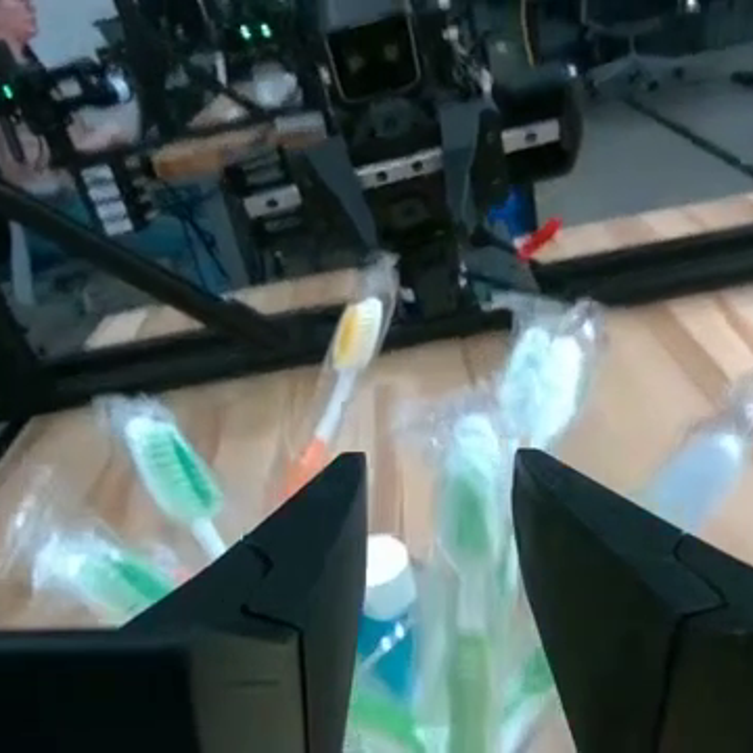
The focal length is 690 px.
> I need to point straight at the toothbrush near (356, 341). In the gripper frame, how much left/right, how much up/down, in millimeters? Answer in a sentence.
Move 22 millimeters to the left and 29 millimeters down.
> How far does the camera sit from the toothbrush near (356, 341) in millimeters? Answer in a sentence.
I'd say 272 millimeters.
